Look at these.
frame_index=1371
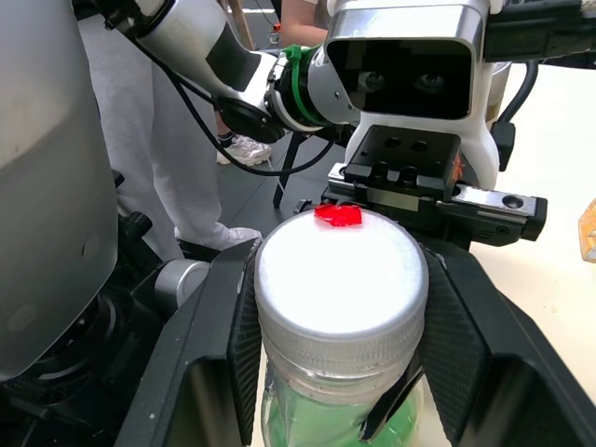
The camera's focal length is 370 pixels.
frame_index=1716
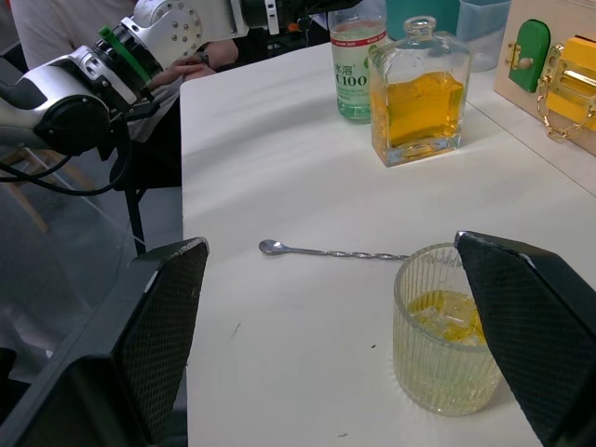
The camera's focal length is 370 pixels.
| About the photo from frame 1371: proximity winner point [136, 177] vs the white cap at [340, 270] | white cap at [340, 270] |
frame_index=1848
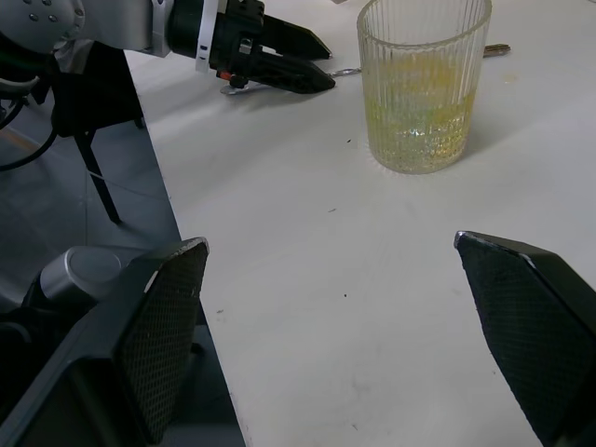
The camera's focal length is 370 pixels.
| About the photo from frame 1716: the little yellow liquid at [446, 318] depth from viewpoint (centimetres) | 23 |
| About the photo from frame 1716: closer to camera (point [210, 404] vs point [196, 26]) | point [210, 404] |
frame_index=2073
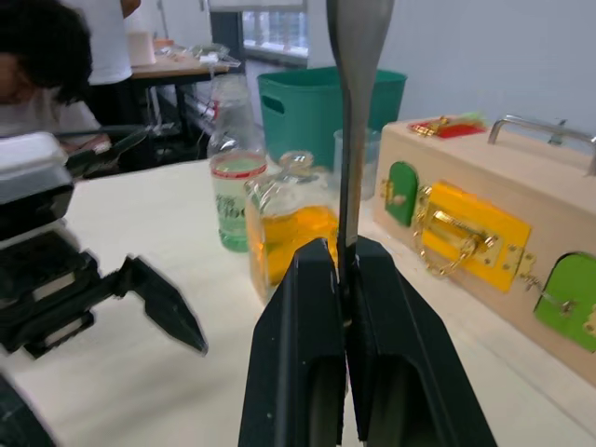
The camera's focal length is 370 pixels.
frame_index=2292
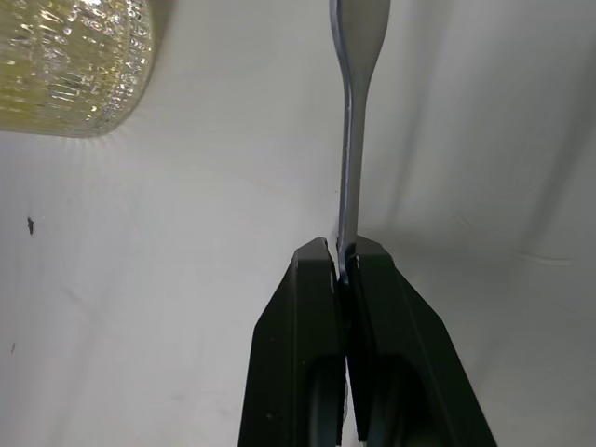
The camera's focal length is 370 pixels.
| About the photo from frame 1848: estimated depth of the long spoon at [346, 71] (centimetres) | 32 |
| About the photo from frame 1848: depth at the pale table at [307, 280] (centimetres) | 22 |
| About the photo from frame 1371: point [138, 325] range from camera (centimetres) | 39 |
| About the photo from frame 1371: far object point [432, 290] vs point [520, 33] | point [520, 33] |
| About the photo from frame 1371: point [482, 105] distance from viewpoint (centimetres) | 13 |
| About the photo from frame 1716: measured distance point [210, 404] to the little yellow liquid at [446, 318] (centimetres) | 17 |
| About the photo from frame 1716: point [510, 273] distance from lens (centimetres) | 8 |
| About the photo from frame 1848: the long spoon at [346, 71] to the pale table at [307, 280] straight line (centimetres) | 20 |
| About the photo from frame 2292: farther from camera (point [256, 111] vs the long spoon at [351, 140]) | point [256, 111] |
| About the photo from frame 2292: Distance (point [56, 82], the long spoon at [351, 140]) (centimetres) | 10 |
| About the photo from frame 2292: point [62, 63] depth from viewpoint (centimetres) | 12 |
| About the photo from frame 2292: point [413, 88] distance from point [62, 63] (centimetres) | 11 |
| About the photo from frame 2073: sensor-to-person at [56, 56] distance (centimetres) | 78 |
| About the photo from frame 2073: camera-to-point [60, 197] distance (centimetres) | 18 |
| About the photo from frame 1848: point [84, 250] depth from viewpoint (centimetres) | 43 |
